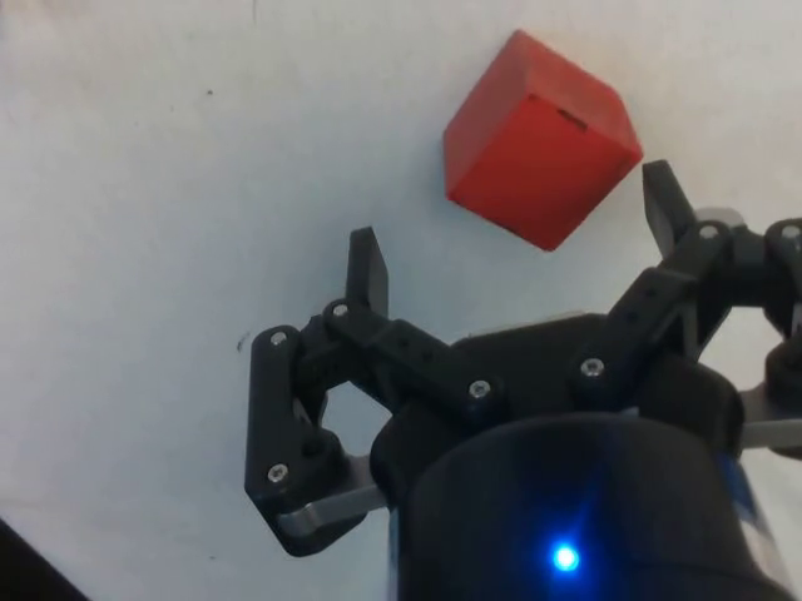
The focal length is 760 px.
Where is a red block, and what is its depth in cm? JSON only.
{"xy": [543, 139], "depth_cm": 25.2}
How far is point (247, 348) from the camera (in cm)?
39.5
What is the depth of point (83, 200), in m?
0.34
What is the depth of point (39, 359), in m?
0.41
